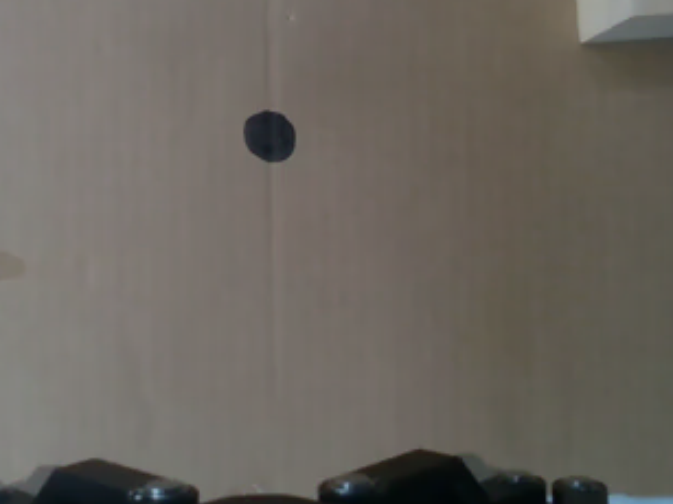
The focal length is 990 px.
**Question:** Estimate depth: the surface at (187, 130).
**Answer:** roughly 0.407 meters

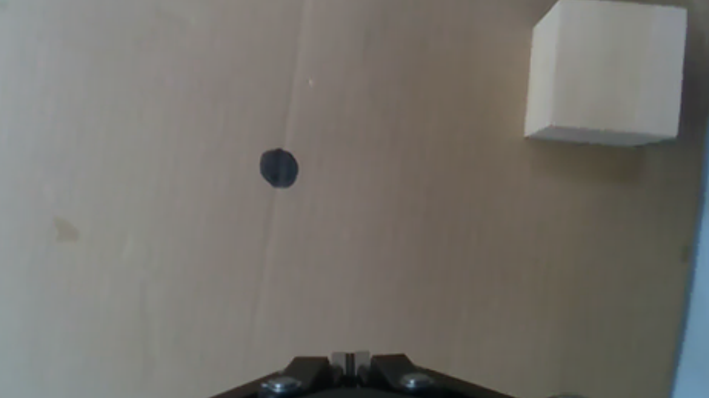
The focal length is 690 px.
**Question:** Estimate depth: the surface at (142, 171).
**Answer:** roughly 0.385 meters

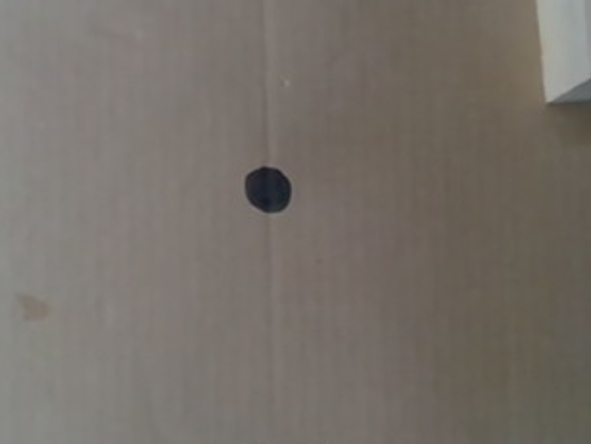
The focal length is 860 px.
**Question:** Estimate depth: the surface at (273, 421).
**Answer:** roughly 0.402 meters

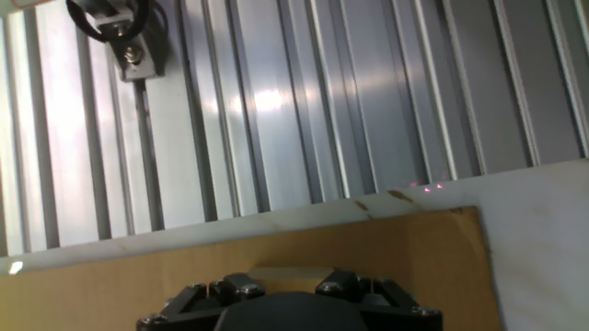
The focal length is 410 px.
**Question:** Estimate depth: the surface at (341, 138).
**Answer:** roughly 0.311 meters

